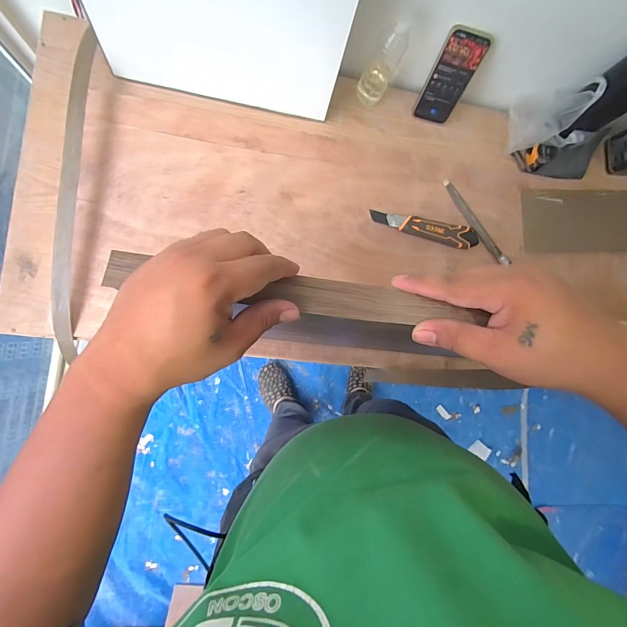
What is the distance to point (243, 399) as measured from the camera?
1238mm

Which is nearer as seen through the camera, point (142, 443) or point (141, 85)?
point (141, 85)

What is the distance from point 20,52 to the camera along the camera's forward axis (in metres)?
0.766

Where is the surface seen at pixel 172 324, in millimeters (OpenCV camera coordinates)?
(-82, 7, 201)

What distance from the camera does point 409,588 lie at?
17.9 cm

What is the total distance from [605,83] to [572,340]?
2.301 ft

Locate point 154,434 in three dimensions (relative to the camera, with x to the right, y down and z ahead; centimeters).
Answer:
(-54.0, 41.2, 117.0)

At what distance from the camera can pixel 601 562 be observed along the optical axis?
136.6 centimetres

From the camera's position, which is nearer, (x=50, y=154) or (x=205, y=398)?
(x=50, y=154)

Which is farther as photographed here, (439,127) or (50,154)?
(439,127)

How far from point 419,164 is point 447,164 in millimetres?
64

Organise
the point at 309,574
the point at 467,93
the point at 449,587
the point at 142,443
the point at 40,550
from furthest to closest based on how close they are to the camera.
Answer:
the point at 142,443
the point at 467,93
the point at 40,550
the point at 309,574
the point at 449,587

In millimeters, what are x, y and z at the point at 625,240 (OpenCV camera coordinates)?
(713, -166, 789)

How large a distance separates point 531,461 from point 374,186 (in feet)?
4.273

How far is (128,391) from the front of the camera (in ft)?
0.667

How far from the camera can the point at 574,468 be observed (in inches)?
52.05

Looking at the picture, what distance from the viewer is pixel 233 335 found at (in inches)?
9.15

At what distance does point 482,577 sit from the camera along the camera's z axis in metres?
0.172

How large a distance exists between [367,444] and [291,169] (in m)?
0.557

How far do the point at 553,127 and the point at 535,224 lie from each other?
19.2cm

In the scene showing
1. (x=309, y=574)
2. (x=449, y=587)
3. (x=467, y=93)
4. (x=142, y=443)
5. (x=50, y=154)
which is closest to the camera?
(x=449, y=587)

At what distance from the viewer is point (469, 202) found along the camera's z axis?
749 mm

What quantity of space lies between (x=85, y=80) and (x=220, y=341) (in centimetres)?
63.5
